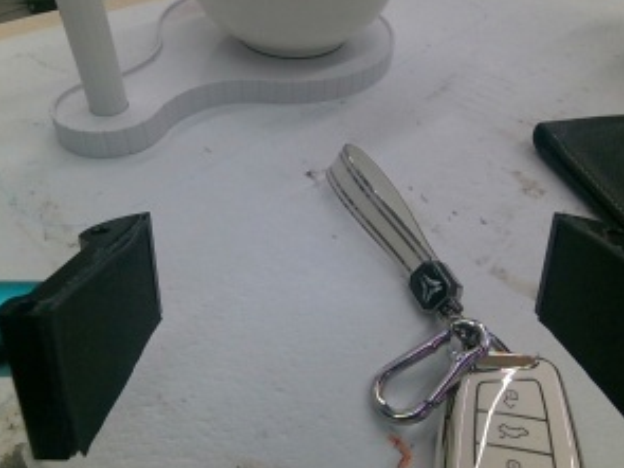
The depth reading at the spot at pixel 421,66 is 34 centimeters.
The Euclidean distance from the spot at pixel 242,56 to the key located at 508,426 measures 26 centimeters.
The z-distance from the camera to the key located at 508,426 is 14 centimeters.
